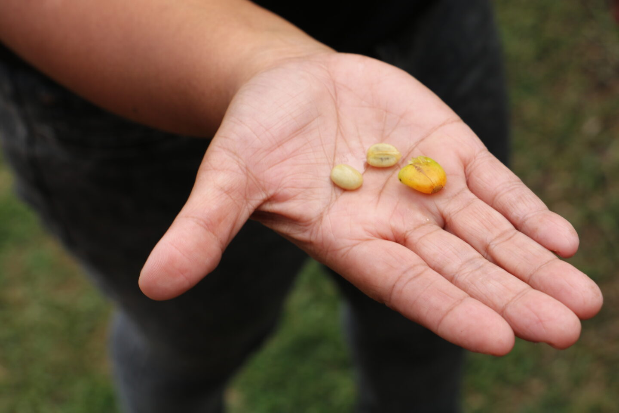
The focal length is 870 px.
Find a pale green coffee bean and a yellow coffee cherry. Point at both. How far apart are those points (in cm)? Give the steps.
Pale green coffee bean: at (383, 155), depth ≈ 30.1 cm
Yellow coffee cherry: at (423, 175), depth ≈ 28.7 cm
Difference across the image ≈ 1.4 cm
Depth difference = 30.1 - 28.7 = 1.4 cm
Straight-line distance = sqrt(difference across the image^2 + depth difference^2) = sqrt(1.4^2 + 1.4^2) = 2.0 cm
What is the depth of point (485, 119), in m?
0.35
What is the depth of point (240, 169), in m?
0.27
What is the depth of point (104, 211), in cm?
32.3
